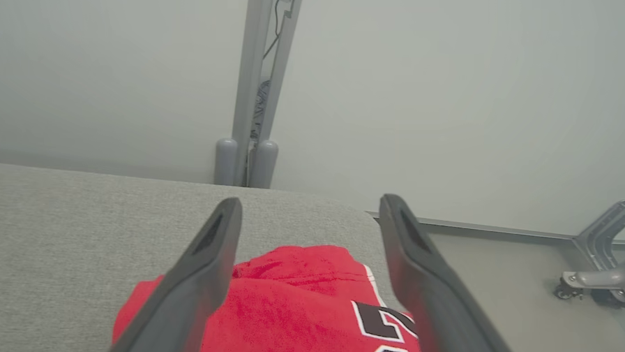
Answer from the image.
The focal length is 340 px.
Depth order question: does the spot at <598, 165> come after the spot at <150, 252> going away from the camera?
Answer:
Yes
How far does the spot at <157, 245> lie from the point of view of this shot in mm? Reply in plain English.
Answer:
The z-distance from the camera to the spot at <157, 245> is 295 mm.
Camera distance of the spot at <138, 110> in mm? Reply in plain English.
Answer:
By my estimate, the spot at <138, 110> is 534 mm from the camera.
